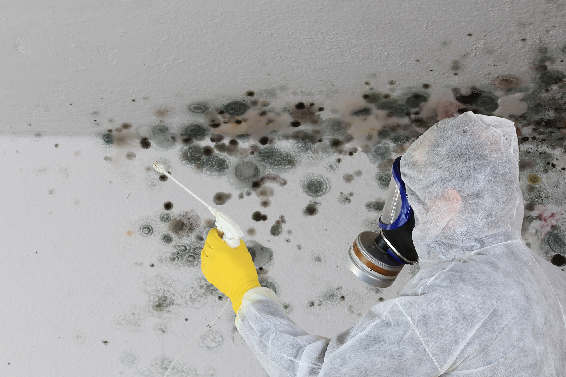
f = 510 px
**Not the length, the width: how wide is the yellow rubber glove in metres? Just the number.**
0.097

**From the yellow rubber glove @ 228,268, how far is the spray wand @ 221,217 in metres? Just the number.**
0.101

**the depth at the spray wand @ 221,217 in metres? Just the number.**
0.994

